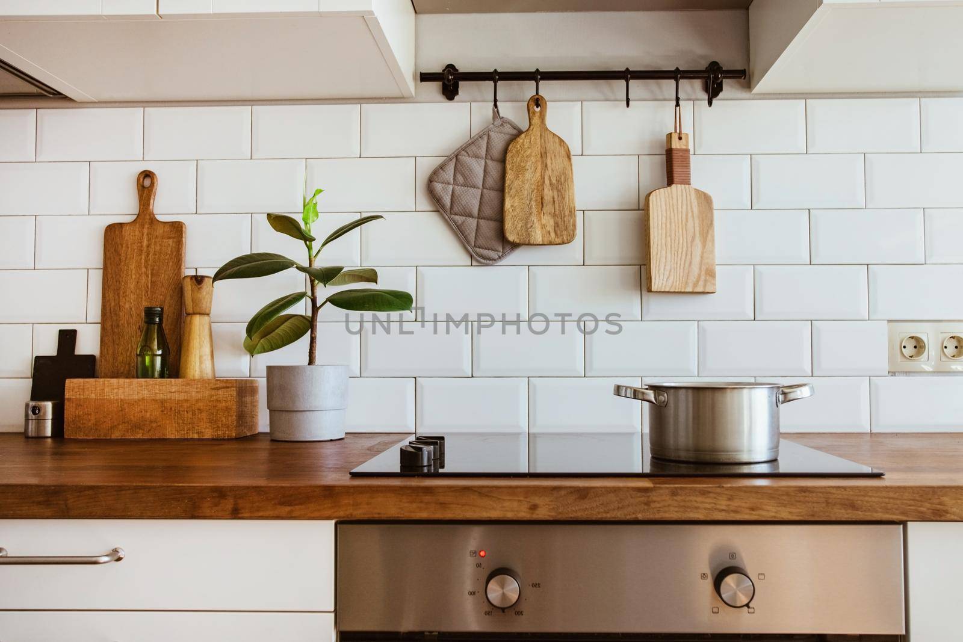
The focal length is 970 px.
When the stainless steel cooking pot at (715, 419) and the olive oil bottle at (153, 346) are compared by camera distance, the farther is the olive oil bottle.
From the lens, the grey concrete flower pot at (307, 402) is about 1.54 m away.
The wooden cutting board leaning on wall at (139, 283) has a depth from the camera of 1.72 m.
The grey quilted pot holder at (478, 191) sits 1.69 m from the camera.
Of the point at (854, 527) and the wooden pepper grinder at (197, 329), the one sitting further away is the wooden pepper grinder at (197, 329).
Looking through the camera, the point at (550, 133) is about 1.68 m away.
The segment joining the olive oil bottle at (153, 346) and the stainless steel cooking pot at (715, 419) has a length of 0.96 m.
